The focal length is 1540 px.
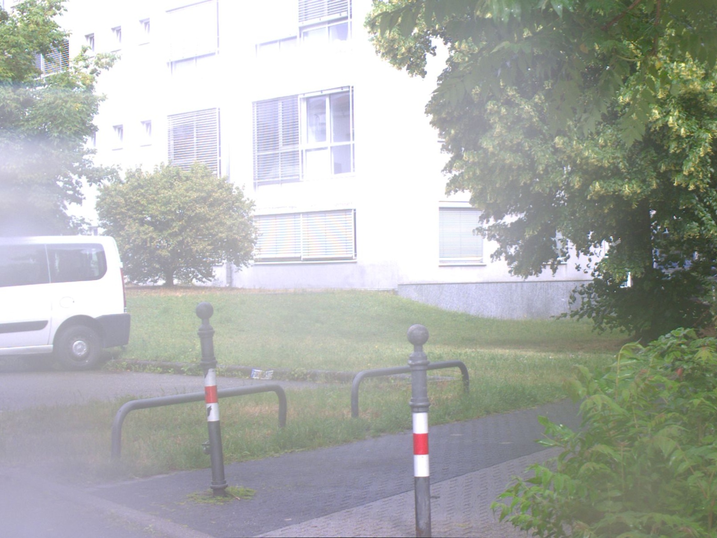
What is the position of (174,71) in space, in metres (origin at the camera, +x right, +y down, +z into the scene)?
(-5.47, -5.84, 45.74)

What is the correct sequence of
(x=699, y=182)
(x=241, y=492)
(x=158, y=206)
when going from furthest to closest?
(x=158, y=206)
(x=699, y=182)
(x=241, y=492)

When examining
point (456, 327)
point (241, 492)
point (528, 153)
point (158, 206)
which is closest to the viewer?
point (241, 492)

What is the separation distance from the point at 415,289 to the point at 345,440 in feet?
84.9

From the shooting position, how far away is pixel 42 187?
95.1 feet

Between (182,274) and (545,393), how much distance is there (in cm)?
2429

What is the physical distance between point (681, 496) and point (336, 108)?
35385 mm

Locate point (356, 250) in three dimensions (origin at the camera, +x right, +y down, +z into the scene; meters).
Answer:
(-0.05, -0.47, 38.99)

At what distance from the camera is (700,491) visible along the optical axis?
18.1 feet

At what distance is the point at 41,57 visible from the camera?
31.4 metres

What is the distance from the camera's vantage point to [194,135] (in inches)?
1770

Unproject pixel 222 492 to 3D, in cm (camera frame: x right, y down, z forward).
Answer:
(-81, 131, 906)

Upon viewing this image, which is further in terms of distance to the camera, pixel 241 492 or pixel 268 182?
pixel 268 182

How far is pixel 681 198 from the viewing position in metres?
20.6

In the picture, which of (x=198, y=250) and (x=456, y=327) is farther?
(x=198, y=250)

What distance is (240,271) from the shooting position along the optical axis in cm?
4316

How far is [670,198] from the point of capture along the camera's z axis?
66.2 ft

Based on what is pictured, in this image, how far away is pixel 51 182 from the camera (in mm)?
28655

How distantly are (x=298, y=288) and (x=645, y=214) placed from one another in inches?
698

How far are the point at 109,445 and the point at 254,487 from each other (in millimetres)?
1980

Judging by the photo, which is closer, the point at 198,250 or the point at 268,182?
the point at 198,250

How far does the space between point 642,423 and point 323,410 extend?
728cm

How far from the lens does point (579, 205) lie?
23.5m
